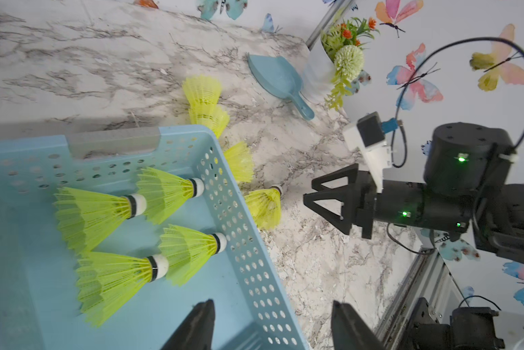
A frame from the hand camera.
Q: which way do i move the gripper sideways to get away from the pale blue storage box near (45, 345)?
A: Right.
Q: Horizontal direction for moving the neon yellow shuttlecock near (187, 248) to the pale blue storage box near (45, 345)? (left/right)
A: Left.
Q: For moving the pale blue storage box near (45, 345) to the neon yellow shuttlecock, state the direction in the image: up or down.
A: Up.
